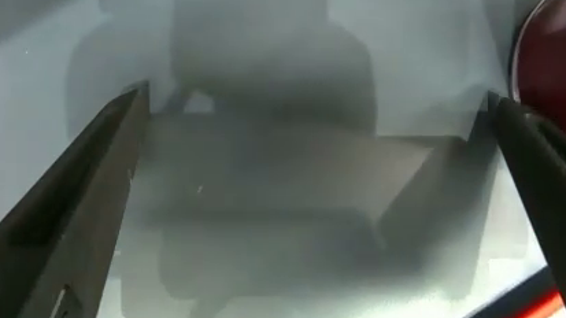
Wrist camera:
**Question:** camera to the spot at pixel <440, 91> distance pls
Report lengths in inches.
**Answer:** Roughly 5.4in from the viewpoint.

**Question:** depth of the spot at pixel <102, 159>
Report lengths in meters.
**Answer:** Roughly 0.100m from the viewpoint.

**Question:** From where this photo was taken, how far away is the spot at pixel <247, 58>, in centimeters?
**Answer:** About 13.6cm.

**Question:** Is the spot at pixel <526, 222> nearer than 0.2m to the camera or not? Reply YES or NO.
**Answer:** YES

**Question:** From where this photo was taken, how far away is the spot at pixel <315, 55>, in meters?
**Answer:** It's 0.136m away.

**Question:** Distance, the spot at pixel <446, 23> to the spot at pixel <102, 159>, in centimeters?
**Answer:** Somewhere around 10.7cm.

